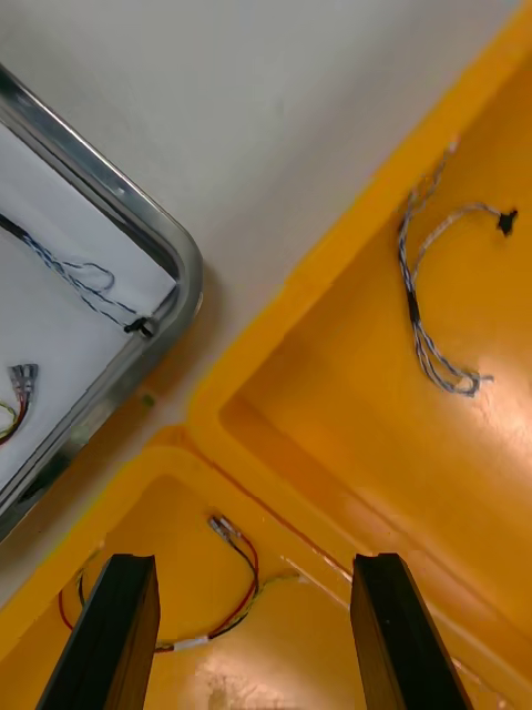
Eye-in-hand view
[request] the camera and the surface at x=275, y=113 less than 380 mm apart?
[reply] Yes.
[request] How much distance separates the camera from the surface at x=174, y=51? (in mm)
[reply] 245 mm.
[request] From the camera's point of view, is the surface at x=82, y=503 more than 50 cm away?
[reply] No.
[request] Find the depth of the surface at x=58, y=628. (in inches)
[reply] About 11.3 in.
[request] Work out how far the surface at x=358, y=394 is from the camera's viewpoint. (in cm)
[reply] The depth is 27.1 cm.
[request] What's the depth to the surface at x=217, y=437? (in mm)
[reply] It's 207 mm away.
